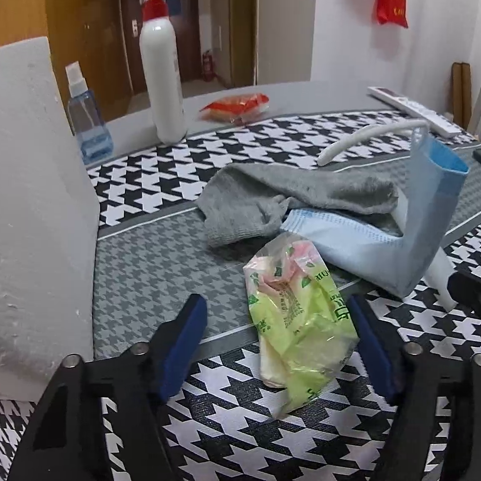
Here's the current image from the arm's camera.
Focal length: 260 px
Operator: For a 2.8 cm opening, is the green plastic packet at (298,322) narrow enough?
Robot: No.
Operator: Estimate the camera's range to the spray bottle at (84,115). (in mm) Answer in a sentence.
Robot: From where the picture was taken, the spray bottle at (84,115) is about 213 mm away.
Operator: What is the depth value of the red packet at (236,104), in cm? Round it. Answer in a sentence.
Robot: The distance between the lens and the red packet at (236,104) is 29 cm.
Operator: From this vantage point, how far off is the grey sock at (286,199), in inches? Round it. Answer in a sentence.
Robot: From the lens, the grey sock at (286,199) is about 7 in away.
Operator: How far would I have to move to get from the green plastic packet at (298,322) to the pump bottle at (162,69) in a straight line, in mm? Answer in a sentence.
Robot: Taking depth into account, the green plastic packet at (298,322) and the pump bottle at (162,69) are 254 mm apart.
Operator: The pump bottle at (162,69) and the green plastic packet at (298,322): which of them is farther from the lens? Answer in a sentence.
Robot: Between the pump bottle at (162,69) and the green plastic packet at (298,322), the one lying at greater depth is the pump bottle.
